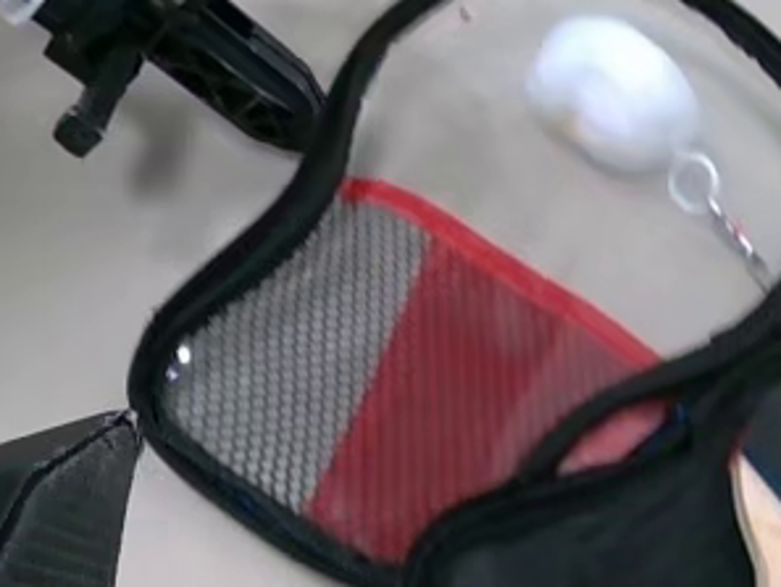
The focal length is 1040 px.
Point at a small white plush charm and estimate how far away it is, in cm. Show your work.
Location: (608, 90)
Edge pixels: (541, 45), (694, 147)
Apparent size = √((694 - 541)² + (147 - 45)²) = 184 px
Actual size ≈ 7.0 cm
Depth = focal length · actual size / apparent size = 1040 · 7.0 / 184 = 39.6 cm
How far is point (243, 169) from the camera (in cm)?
37.2
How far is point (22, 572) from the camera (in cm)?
7.4
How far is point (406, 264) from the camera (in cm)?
33.3
